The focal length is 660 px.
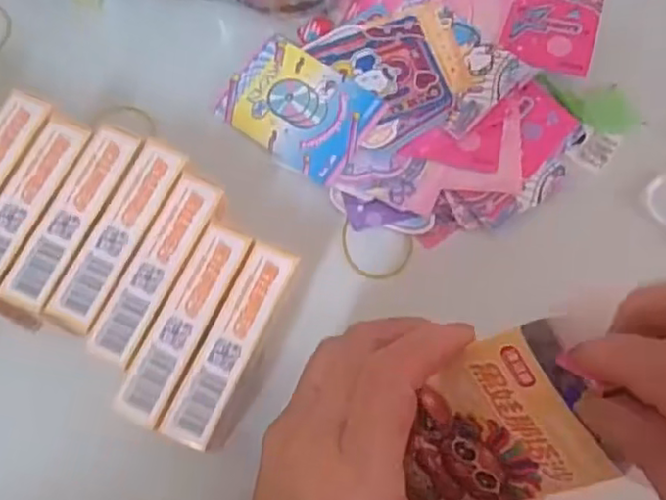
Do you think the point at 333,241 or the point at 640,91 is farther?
the point at 640,91

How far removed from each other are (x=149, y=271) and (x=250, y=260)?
4.3 cm

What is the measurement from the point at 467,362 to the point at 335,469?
0.059m

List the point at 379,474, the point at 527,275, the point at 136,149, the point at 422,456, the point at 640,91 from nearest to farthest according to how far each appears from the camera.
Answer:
the point at 379,474, the point at 422,456, the point at 136,149, the point at 527,275, the point at 640,91

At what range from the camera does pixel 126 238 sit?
290mm

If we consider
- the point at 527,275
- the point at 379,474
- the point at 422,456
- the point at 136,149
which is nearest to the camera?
the point at 379,474

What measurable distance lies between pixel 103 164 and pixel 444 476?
199mm

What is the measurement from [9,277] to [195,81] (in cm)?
16.5

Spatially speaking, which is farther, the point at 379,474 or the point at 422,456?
the point at 422,456

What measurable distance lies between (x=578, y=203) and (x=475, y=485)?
0.608ft

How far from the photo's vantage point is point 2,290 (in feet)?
0.919

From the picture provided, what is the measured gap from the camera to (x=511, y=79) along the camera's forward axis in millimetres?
378

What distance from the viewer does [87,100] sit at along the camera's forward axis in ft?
1.250

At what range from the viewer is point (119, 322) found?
0.914 feet

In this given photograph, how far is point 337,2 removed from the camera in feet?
1.343

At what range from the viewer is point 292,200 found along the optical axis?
1.203 ft

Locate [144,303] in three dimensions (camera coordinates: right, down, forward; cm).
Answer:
(-8.0, 2.3, 28.2)

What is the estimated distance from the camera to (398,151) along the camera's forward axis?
37.1 centimetres

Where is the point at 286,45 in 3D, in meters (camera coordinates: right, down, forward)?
(-0.027, -0.121, 0.391)

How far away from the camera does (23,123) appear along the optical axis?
304 mm

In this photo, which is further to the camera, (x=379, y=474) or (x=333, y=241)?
(x=333, y=241)

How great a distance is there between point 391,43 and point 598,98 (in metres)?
0.129

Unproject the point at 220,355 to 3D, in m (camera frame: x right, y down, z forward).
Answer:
(-0.046, 0.044, 0.275)
